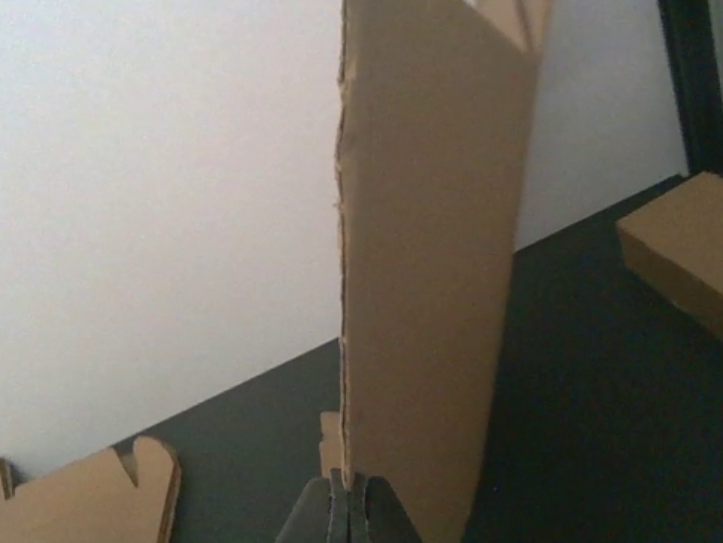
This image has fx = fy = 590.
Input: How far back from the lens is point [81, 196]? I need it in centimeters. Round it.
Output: about 60 cm
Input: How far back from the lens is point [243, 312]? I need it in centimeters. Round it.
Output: about 70 cm
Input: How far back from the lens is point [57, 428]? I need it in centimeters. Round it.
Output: about 77 cm
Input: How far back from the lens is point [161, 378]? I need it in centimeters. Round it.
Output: about 74 cm
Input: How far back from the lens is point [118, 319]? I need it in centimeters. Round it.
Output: about 68 cm
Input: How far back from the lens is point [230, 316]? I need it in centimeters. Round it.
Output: about 70 cm
